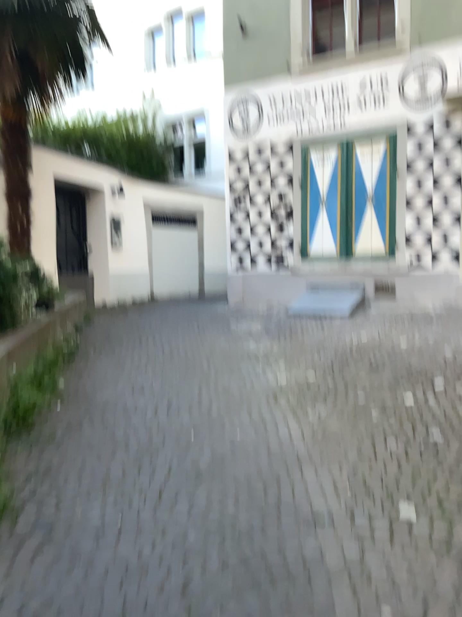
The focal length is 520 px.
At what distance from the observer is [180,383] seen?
13.9ft

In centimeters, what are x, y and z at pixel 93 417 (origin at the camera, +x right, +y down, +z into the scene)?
(-89, 75, 338)

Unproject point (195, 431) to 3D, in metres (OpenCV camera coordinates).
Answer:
(-0.22, 0.80, 3.20)

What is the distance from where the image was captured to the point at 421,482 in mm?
2529

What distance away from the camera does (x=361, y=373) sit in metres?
4.44

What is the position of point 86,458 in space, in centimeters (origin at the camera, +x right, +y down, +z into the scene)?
(-77, 84, 277)

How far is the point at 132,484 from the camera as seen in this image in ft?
8.23

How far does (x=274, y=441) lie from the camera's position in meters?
3.09

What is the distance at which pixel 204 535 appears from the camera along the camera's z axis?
2127 millimetres

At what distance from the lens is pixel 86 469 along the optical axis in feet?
8.66

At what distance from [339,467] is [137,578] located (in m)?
1.27

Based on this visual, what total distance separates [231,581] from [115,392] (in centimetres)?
225

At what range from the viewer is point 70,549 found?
6.61 ft

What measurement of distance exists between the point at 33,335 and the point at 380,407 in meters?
2.82

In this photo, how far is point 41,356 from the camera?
418cm

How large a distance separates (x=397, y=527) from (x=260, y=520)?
580 millimetres

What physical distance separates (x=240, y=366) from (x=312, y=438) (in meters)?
1.75

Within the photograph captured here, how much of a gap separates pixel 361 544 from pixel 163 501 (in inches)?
34.8
